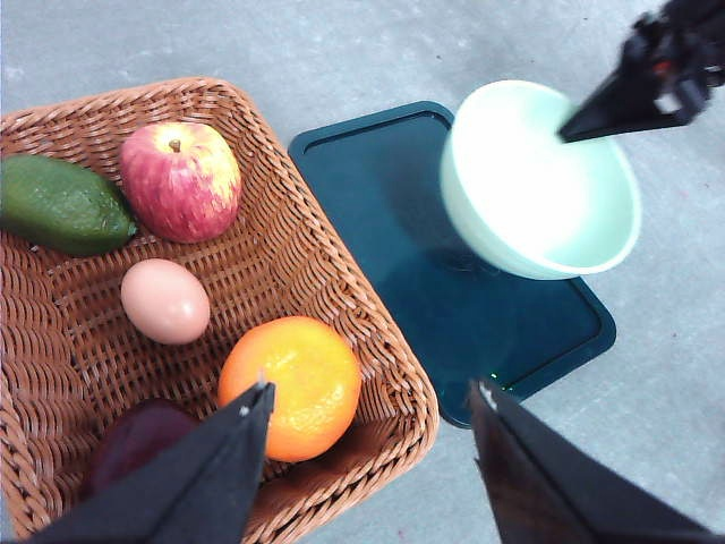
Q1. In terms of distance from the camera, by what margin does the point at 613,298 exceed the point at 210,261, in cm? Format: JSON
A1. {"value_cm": 7.0}

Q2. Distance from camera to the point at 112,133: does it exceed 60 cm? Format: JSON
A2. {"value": false}

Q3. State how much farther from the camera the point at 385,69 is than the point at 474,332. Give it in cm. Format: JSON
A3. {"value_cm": 13.1}

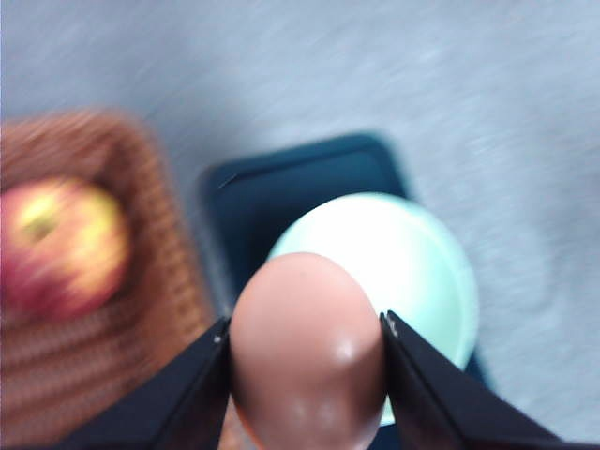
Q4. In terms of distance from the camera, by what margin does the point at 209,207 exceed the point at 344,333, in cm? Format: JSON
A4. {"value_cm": 21.3}

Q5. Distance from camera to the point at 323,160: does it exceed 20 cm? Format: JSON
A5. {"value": true}

